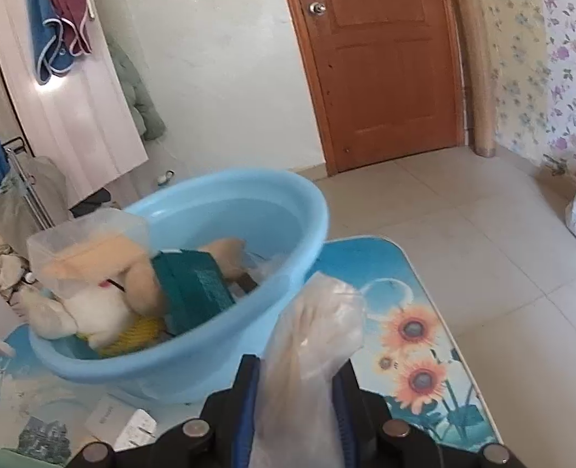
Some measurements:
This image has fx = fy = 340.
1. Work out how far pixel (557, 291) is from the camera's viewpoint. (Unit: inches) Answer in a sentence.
The distance between the lens and pixel (557, 291) is 31.5 in.
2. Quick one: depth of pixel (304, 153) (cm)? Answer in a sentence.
Seen from the camera, pixel (304, 153) lies at a depth of 171.2 cm.
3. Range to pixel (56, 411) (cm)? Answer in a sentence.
The depth of pixel (56, 411) is 23.5 cm.
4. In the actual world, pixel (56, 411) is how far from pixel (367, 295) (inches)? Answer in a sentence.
Going straight from pixel (56, 411) to pixel (367, 295) covers 12.5 in.
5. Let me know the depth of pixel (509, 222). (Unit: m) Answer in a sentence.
Seen from the camera, pixel (509, 222) lies at a depth of 1.134 m.
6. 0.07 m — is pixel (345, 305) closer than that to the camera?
No.
